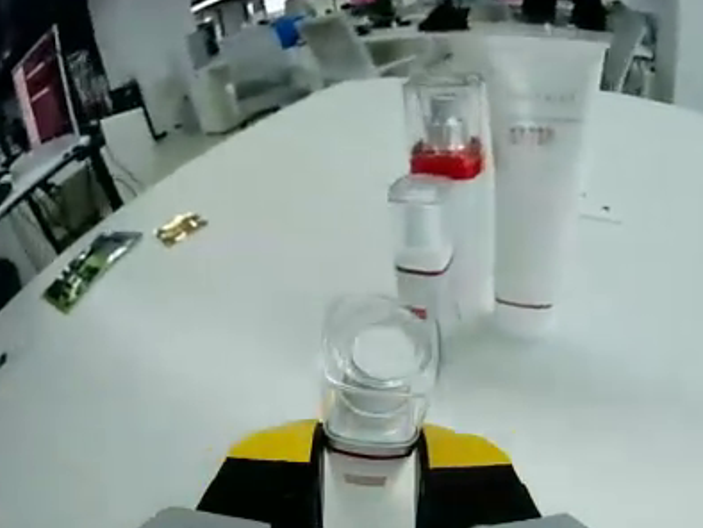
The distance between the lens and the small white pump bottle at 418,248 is 18.0 cm.
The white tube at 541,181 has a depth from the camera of 16.5 cm.
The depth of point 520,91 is 14.6 cm.
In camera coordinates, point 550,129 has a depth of 15.0 cm.
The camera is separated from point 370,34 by 231.8 cm.
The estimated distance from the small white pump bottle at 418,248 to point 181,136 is 427.5 cm.
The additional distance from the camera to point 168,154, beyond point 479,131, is 311.1 cm.
